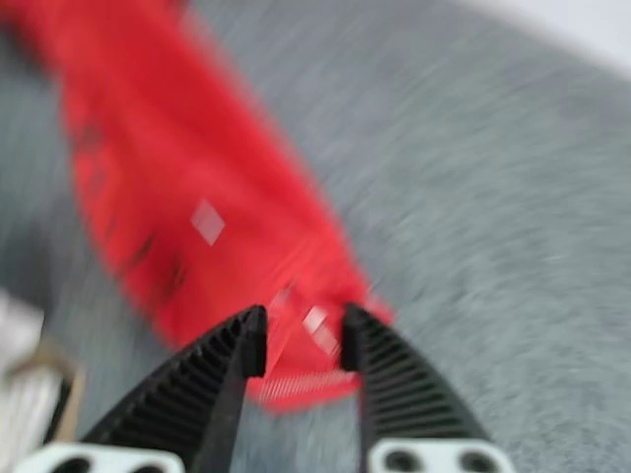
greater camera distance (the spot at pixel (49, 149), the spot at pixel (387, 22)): The spot at pixel (387, 22).
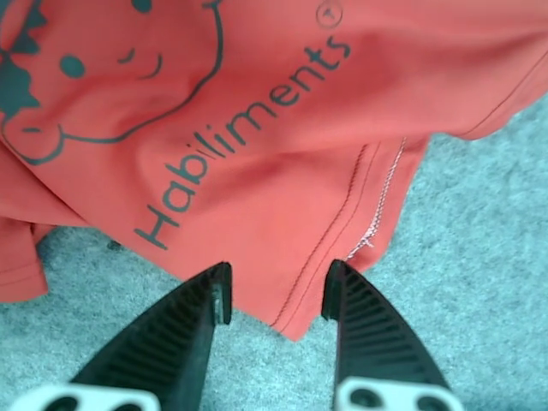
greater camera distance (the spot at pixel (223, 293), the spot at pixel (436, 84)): The spot at pixel (436, 84).
